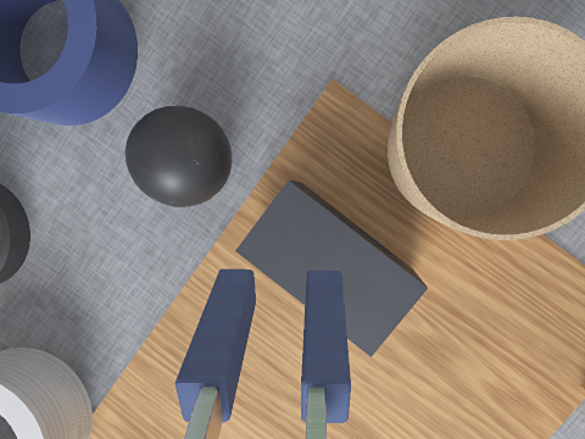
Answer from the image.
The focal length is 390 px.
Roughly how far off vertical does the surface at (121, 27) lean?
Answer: 0 deg
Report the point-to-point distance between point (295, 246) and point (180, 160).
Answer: 8.6cm
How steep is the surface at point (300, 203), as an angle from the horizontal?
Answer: 0 deg
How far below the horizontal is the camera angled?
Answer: 80 deg
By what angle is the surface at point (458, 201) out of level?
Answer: 0 deg
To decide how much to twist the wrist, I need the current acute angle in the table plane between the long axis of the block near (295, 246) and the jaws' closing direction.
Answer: 37 deg
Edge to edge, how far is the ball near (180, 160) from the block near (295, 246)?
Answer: 3.8cm
